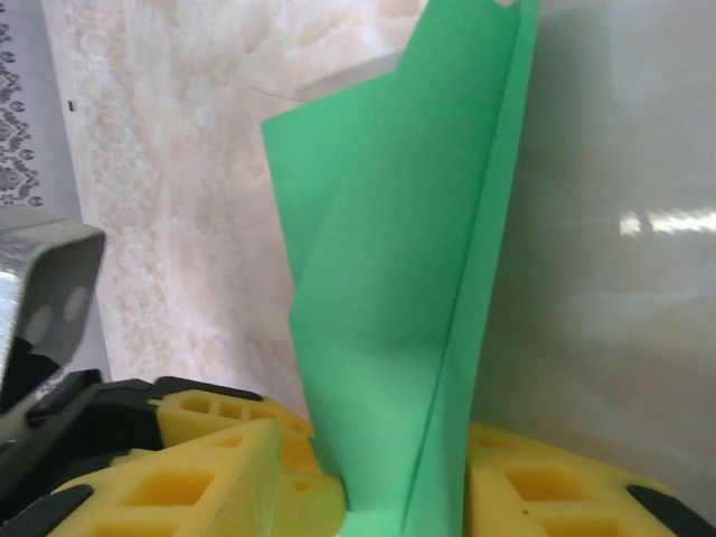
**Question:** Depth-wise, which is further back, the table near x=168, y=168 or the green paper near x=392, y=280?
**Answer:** table

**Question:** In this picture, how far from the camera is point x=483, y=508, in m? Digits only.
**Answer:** 0.065

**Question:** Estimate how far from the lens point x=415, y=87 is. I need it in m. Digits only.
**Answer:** 0.083

